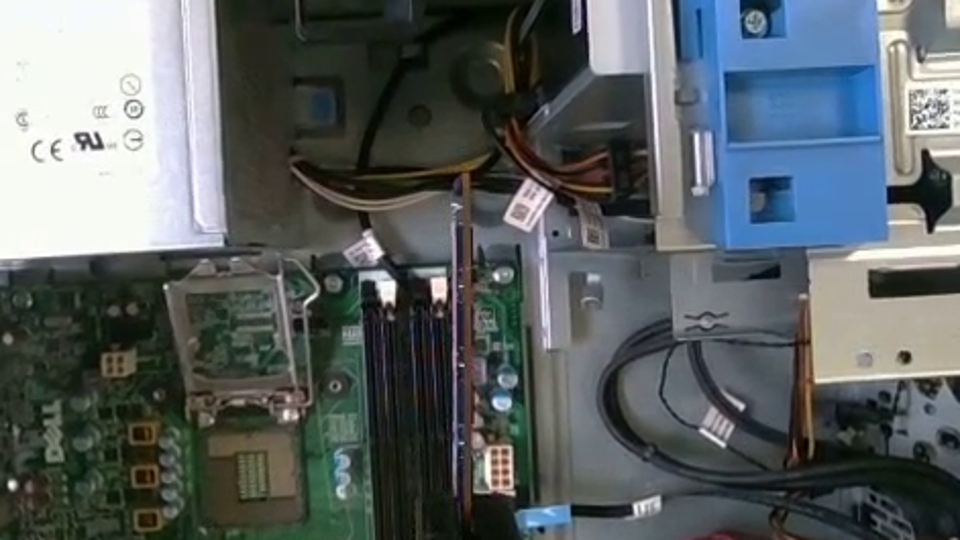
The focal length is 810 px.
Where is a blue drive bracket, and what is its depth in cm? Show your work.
Position in the image: (781, 98)
Edge pixels: (682, 78), (880, 69)
Apparent size = sqrt((880 - 682)^2 + (78 - 69)^2) = 198 px
Actual size ≈ 4.5 cm
Distance from the camera = focal length * actual size / apparent size = 810 * 4.5 / 198 = 18.4 cm
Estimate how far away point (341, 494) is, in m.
0.345
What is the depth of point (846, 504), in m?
0.361
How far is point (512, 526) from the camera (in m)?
0.142
